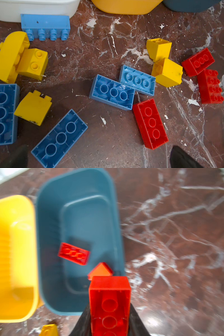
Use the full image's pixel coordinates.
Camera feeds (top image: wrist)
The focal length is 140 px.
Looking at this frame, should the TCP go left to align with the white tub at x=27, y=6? yes
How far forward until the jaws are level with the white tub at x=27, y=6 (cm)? 13.1
